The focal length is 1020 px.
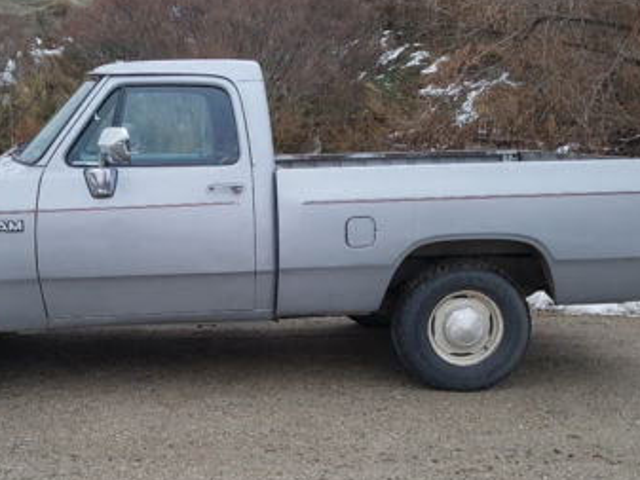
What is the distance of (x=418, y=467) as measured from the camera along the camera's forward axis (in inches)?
184

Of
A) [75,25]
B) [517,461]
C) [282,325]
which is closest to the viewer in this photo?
[517,461]

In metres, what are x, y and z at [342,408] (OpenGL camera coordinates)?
(0.12, -0.90, -5.48)

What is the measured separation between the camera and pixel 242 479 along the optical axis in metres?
4.49

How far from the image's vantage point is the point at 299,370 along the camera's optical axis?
243 inches

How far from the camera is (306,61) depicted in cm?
1403

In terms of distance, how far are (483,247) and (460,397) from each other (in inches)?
33.3

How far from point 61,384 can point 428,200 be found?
2331 mm

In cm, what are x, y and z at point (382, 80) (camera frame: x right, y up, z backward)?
(99, 256, -1660)

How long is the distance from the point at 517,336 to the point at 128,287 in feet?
7.16

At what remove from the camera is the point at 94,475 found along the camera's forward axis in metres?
4.47

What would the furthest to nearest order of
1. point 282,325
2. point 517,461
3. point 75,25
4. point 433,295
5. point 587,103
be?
point 75,25 > point 587,103 > point 282,325 > point 433,295 > point 517,461

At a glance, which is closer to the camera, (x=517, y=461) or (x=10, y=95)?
(x=517, y=461)

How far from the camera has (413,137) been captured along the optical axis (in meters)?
13.9

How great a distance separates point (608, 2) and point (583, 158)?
7.49 metres

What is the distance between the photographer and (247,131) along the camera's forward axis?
562cm

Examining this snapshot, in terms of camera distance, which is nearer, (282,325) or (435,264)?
(435,264)

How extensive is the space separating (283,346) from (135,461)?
2.24 metres

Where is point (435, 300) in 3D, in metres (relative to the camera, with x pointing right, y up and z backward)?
(0.64, -0.34, -5.79)

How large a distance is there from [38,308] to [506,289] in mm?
2579

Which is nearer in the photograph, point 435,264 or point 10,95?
point 435,264

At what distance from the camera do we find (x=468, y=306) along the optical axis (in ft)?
19.2

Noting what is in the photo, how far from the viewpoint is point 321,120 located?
46.0 ft
